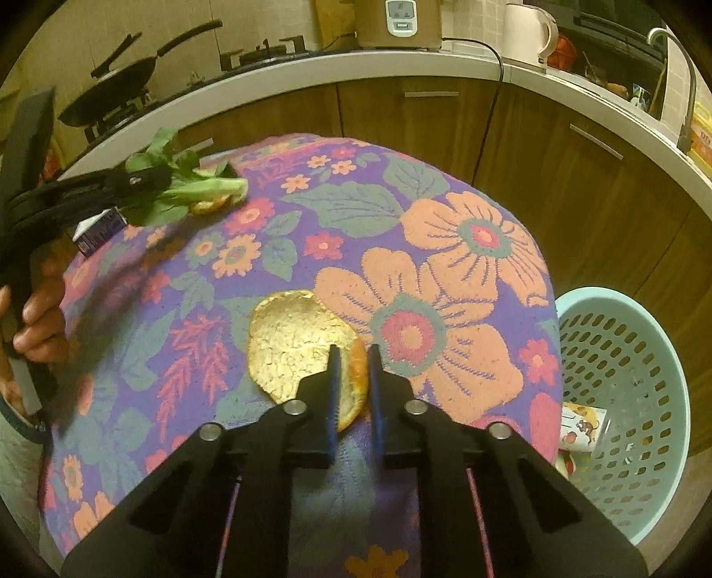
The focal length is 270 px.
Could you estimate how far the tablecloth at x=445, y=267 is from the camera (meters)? roughly 0.163 m
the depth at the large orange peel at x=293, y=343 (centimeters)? roughly 12.5 cm
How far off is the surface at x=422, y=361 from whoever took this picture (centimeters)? roughly 12.9 cm
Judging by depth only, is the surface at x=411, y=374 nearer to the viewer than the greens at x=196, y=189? yep
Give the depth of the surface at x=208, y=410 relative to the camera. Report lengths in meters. roughly 0.122 m
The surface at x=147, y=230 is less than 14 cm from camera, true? nope
